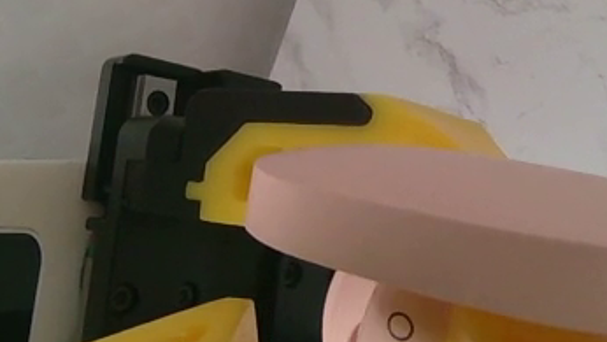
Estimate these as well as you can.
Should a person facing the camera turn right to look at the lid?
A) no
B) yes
A
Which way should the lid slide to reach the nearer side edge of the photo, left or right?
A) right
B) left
A
